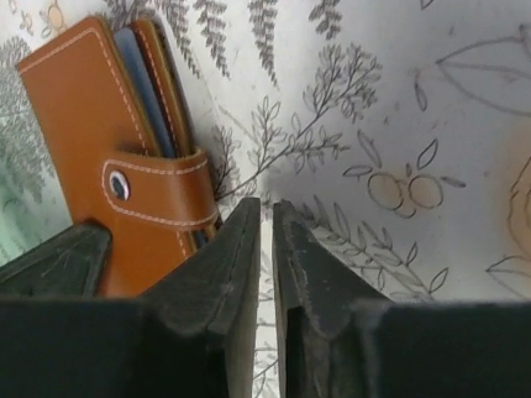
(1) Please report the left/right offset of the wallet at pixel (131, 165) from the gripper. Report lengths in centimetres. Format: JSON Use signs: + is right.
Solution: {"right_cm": -4.2}
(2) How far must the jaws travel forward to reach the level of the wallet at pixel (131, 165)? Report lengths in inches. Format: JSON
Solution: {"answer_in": 0.8}
